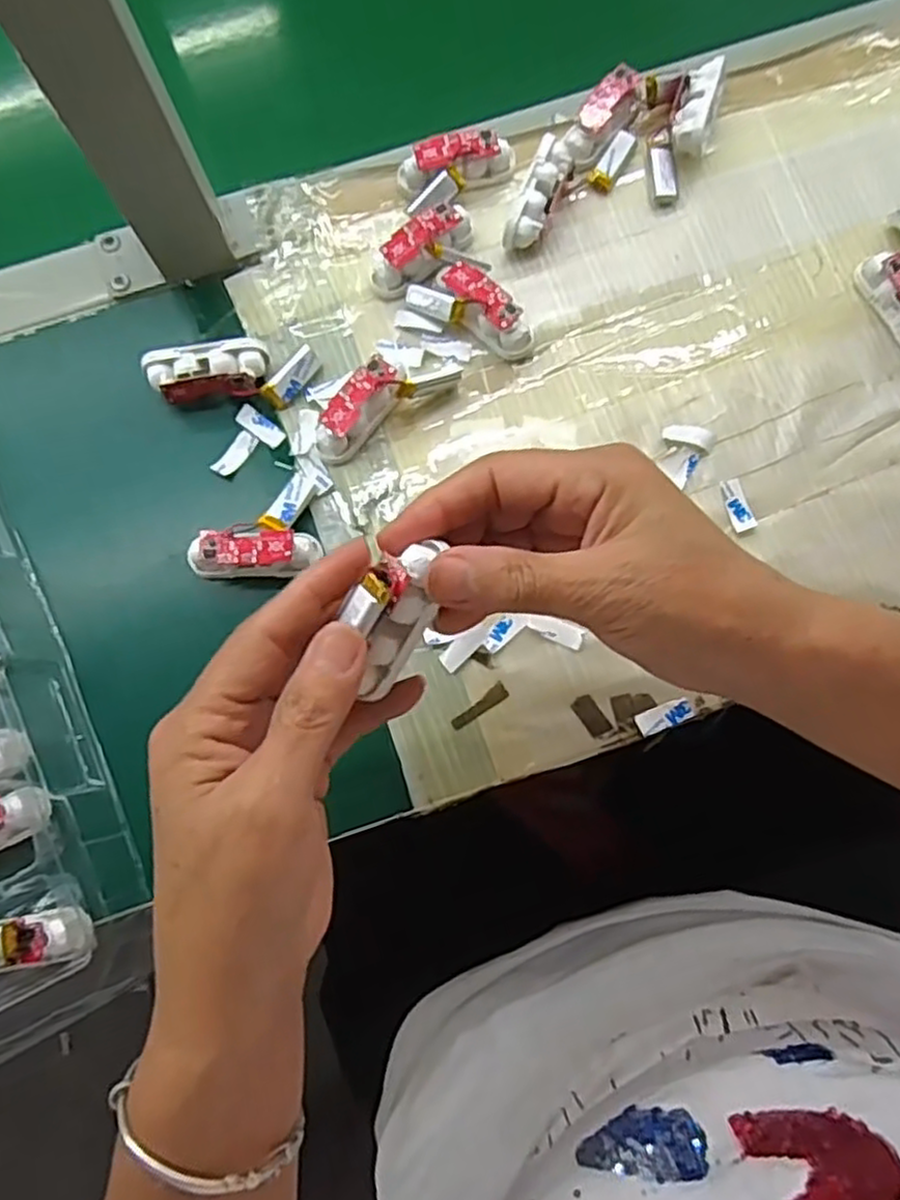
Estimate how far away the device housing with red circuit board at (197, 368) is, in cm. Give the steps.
Endpoints: (147, 382), (270, 364)
Actual size ≈ 6.3 cm
Size in the image = √((270 − 147)² + (382 − 364)²) = 124 px
Focal length ≈ 750 px
Distance from the camera = focal length × actual size ÷ size in the image = 750 × 6.3 ÷ 124 = 38.1 cm
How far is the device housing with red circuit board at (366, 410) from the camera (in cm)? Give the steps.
Endpoints: (395, 367), (321, 459)
Actual size ≈ 5.9 cm
Size in the image = √((395 − 321)² + (459 − 367)²) = 118 px
Distance from the camera = focal length × actual size ÷ size in the image = 750 × 5.9 ÷ 118 = 37.5 cm
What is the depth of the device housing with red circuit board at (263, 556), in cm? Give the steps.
Endpoints: (187, 554), (323, 551)
Actual size ≈ 6.5 cm
Size in the image = √((323 − 187)² + (554 − 551)²) = 136 px
Distance from the camera = focal length × actual size ÷ size in the image = 750 × 6.5 ÷ 136 = 35.8 cm
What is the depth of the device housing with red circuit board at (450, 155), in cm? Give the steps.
Endpoints: (397, 171), (512, 150)
Actual size ≈ 6.2 cm
Size in the image = √((512 − 397)² + (171 − 150)²) = 117 px
Distance from the camera = focal length × actual size ÷ size in the image = 750 × 6.2 ÷ 117 = 39.7 cm
